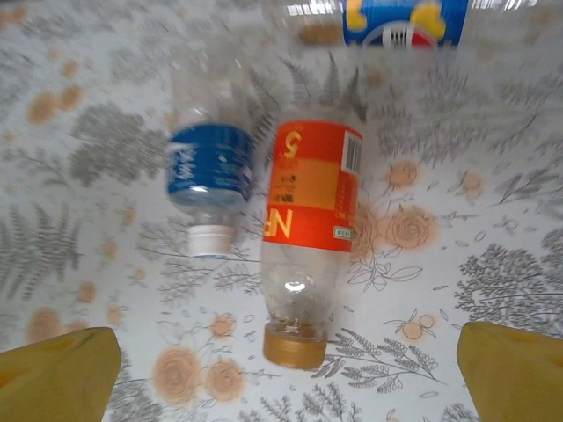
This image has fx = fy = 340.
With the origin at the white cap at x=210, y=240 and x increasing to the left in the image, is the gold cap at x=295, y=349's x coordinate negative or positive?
negative

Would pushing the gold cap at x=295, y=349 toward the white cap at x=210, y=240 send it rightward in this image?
no

